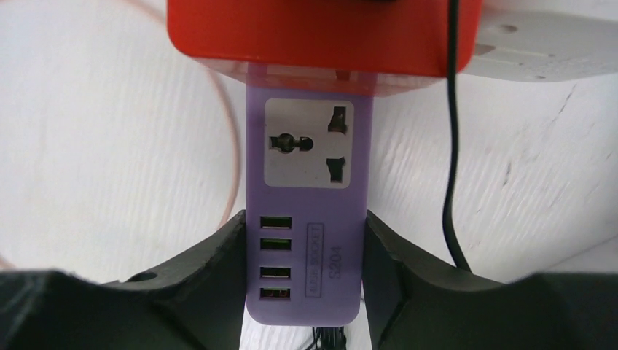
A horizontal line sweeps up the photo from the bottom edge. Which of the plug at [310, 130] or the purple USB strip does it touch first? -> The purple USB strip.
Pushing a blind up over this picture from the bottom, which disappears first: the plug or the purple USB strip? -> The purple USB strip.
